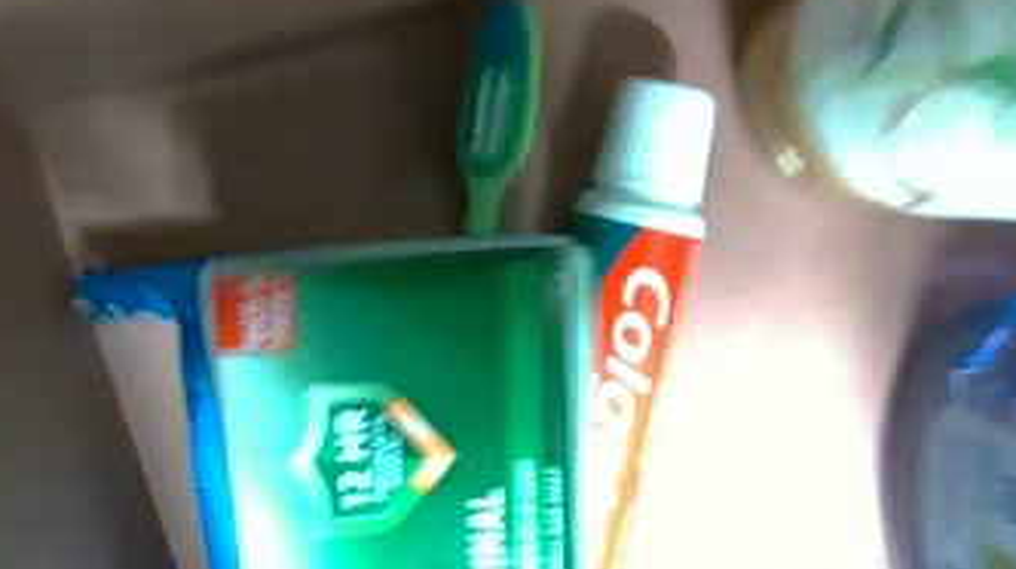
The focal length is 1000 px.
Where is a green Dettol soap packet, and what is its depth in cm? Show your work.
Pixel: (399, 353)
Endpoints: (239, 544), (579, 531)
Apparent size = √((579 − 239)² + (544 − 531)²) = 340 px
True size ≈ 4.7 cm
Depth = focal length × true size ÷ apparent size = 1000 × 4.7 ÷ 340 = 13.8 cm
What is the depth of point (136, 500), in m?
0.177
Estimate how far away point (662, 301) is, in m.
0.169
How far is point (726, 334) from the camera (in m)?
0.186
